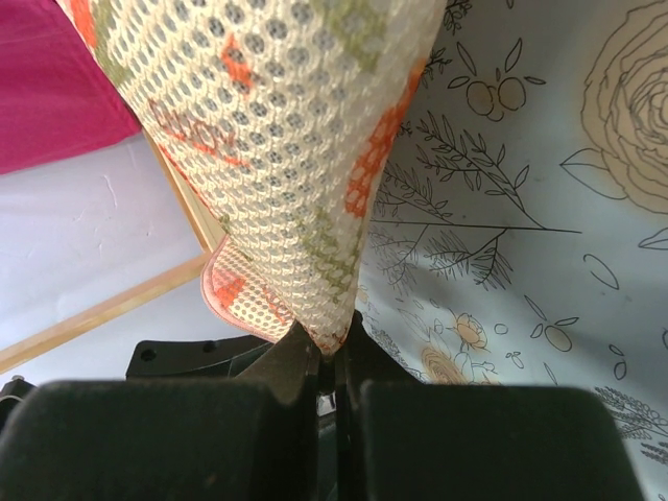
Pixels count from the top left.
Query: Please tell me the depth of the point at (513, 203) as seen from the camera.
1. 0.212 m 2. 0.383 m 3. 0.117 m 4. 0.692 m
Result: 3
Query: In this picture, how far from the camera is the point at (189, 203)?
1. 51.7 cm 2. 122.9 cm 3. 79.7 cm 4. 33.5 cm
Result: 1
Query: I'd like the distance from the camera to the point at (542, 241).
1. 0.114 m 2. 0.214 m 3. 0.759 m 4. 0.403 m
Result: 1
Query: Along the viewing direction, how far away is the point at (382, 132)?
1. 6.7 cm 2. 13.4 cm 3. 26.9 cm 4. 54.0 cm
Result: 1
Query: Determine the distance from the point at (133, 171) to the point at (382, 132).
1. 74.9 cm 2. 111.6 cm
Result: 1
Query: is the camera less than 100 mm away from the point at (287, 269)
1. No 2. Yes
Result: 2
